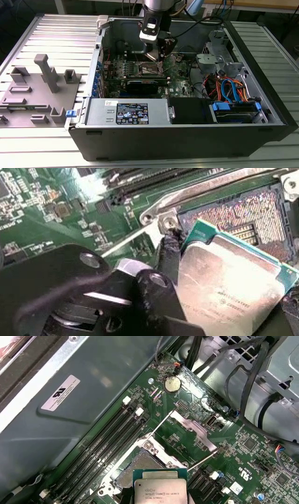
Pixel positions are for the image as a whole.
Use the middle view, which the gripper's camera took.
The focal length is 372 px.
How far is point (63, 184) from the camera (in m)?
0.204
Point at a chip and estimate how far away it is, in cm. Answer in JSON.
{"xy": [233, 295], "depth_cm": 14.1}
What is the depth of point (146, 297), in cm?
10.8
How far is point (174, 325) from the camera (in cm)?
9.3
